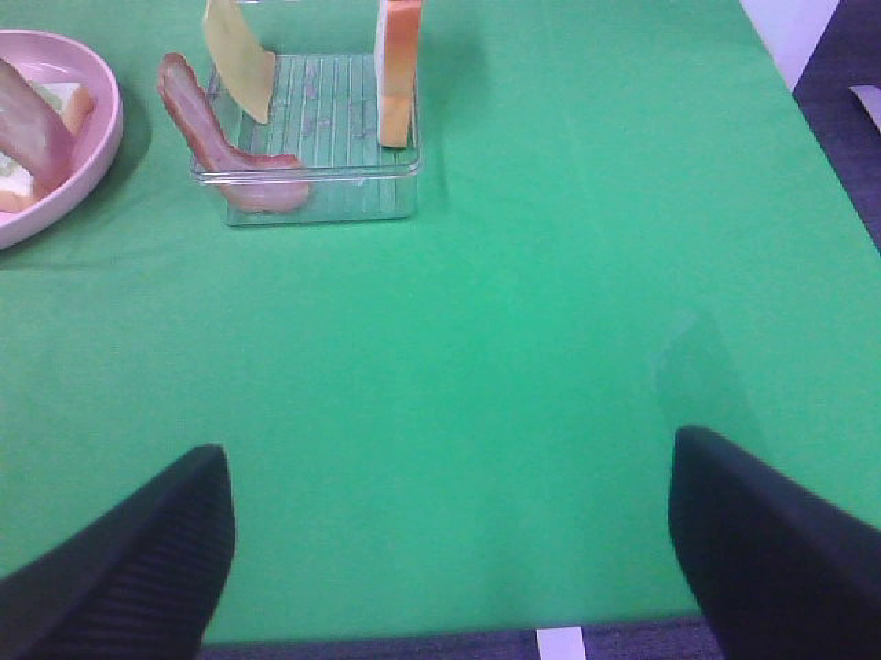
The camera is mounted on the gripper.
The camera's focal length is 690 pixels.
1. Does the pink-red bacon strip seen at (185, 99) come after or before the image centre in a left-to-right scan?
Before
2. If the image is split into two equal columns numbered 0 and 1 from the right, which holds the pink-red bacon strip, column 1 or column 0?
Column 1
